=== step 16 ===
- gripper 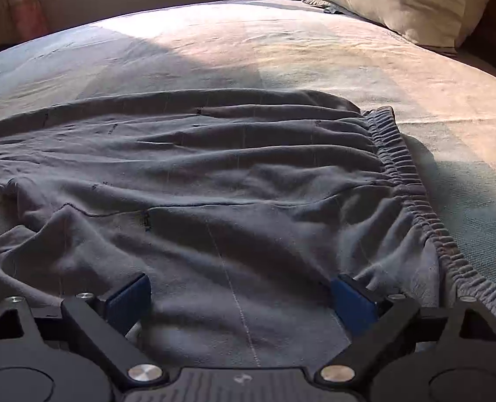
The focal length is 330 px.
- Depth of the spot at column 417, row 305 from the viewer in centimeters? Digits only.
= 8.2
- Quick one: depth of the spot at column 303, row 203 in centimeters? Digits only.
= 18.1
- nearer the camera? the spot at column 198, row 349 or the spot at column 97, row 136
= spot at column 198, row 349
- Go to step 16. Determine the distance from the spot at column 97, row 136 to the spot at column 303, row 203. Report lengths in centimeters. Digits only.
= 21.2
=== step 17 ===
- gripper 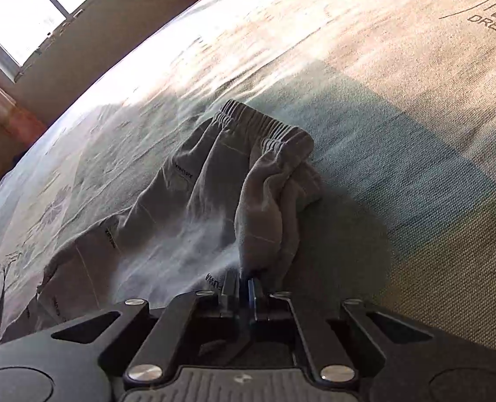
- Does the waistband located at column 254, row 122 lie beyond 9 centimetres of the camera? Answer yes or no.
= yes
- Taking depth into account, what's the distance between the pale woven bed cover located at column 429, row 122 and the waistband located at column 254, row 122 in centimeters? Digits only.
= 11.5
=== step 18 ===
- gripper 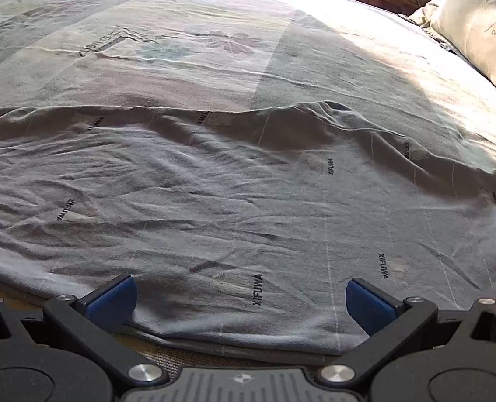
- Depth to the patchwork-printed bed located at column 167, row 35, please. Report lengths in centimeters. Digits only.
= 42.8
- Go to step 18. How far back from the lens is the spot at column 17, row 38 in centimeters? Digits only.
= 38.1
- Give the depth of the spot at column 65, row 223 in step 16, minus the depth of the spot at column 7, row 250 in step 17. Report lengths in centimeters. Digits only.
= -38.8
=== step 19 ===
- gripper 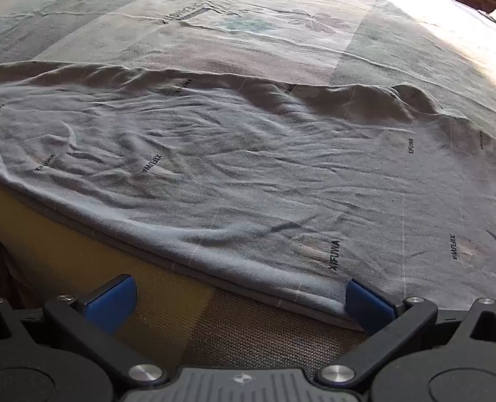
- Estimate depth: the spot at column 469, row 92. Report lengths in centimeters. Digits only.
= 32.4
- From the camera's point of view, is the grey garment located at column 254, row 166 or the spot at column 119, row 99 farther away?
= spot at column 119, row 99
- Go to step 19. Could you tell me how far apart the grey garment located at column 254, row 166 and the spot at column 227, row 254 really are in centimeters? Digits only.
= 6.6
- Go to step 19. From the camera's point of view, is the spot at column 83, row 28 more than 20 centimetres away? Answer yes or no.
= yes
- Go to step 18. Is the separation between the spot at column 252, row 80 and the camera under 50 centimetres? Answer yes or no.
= yes
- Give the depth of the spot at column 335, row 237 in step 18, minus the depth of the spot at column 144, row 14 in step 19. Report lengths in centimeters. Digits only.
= -20.4
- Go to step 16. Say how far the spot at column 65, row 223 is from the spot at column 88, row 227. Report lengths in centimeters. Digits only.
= 1.6
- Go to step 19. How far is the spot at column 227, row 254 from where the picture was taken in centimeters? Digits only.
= 16.1
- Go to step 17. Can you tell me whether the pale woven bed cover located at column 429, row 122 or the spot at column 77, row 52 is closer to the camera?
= pale woven bed cover located at column 429, row 122
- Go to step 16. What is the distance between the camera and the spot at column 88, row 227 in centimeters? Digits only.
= 17.8
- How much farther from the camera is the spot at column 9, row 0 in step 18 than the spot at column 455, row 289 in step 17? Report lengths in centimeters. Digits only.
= 50.0
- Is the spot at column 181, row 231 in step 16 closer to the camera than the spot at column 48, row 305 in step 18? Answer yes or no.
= no
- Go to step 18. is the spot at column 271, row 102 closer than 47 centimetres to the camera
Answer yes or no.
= yes
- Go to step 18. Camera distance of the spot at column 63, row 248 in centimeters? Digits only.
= 16.0
